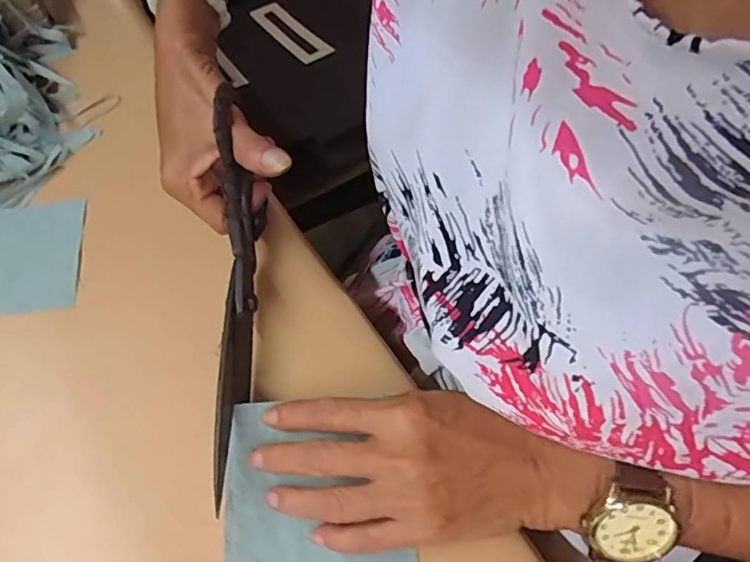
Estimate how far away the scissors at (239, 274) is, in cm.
29.2
